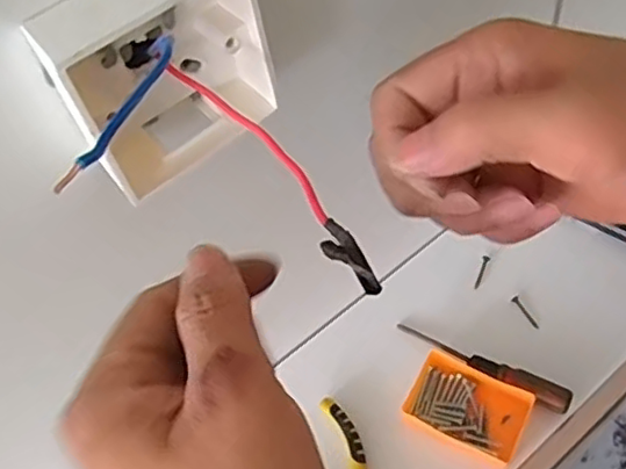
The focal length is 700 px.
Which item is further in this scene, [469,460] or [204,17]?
[469,460]

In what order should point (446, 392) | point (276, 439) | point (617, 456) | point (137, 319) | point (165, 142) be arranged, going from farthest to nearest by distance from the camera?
1. point (617, 456)
2. point (446, 392)
3. point (165, 142)
4. point (137, 319)
5. point (276, 439)

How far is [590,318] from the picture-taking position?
1.991ft

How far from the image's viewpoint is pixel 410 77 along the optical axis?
249 mm

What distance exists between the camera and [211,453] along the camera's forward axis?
0.197 m

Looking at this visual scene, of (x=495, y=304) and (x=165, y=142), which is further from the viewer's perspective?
(x=495, y=304)

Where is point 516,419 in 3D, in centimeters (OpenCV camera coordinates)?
(16.7, 15.2, 57.1)

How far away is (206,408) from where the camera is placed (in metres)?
0.202

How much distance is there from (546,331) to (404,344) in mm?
126

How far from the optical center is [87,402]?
0.215m

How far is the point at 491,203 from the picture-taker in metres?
0.259

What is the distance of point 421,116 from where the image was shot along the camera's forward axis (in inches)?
9.81

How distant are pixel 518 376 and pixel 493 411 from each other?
0.036 meters

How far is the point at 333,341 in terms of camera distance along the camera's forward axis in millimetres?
620

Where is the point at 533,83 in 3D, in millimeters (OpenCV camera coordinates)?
(74, -51, 234)

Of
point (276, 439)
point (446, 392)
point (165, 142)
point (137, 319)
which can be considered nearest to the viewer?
point (276, 439)

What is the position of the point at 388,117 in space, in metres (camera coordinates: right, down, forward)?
(0.027, -0.041, 0.247)

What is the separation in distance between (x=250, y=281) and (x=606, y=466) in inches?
23.72

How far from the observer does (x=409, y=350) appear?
2.032ft

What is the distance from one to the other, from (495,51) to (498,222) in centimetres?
6.3

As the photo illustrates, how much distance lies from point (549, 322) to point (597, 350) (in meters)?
0.046

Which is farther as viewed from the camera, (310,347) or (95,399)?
(310,347)

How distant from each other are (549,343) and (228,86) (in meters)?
0.402
